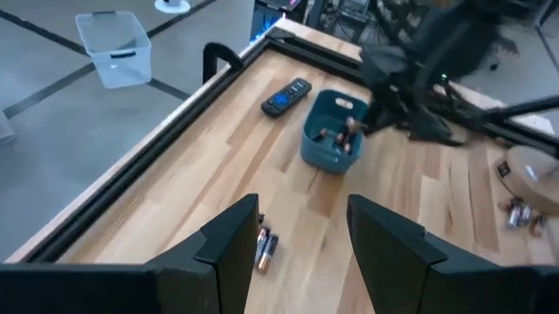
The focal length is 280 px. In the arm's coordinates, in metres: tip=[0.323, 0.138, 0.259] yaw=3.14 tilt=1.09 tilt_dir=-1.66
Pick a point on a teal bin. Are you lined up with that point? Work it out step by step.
Teal bin: at (330, 139)
Where the gripper would land if it went straight down: below the picture
Offset right in the picture ≈ 0.122 m
Offset up in the picture ≈ 0.322 m
Picture right, in the arm's axes = (cos(yaw), sin(yaw)) = (cos(3.14), sin(3.14)) = (-1.000, 0.002)
Picture up, in the arm's axes = (-sin(yaw), cos(yaw)) = (-0.002, -1.000)
Move = offset right * picture right + offset up * picture up = 0.122 * (-1.000, 0.002) + 0.322 * (-0.002, -1.000) = (-0.123, -0.322) m
Goal = tip + move = (0.323, 0.138) + (-0.123, -0.322) = (0.200, -0.184) m
Length of the move = sqrt((-0.123)^2 + (-0.322)^2) = 0.345 m
Lined up (within 0.02 m)? 0.345 >= 0.02, so no
